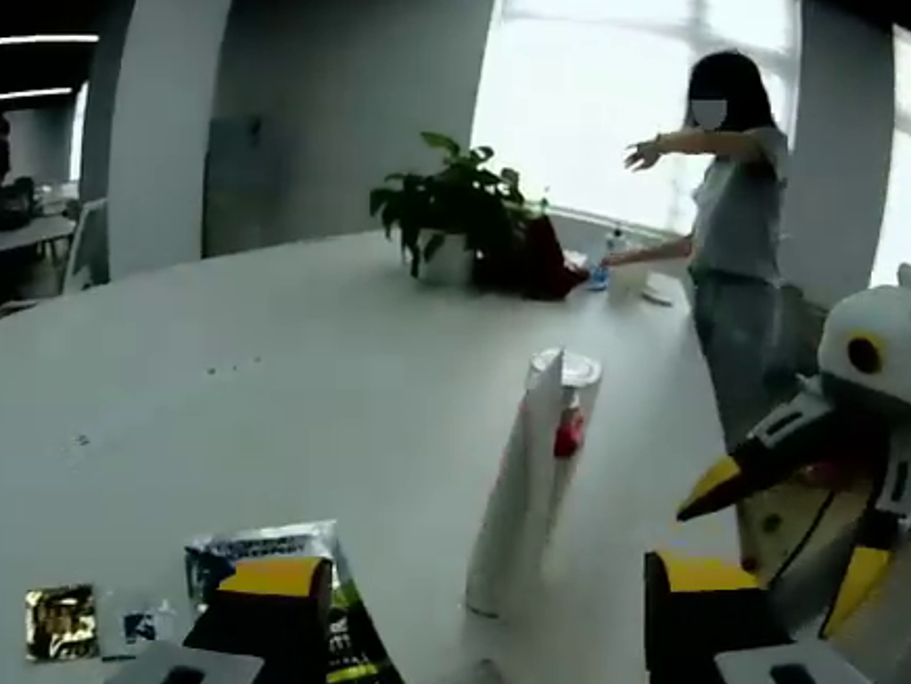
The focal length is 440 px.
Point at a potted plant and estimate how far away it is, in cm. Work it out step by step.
Location: (458, 218)
Edge pixels: (408, 260), (490, 167)
Size in pixels = sqrt((490 - 408)**2 + (260 - 167)**2) = 124 px
True size ~ 28.0 cm
Depth = focal length * true size / size in pixels = 440 * 28.0 / 124 = 99.4 cm
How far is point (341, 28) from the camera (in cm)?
237.1
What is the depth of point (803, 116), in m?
1.624
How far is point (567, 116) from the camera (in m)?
2.187
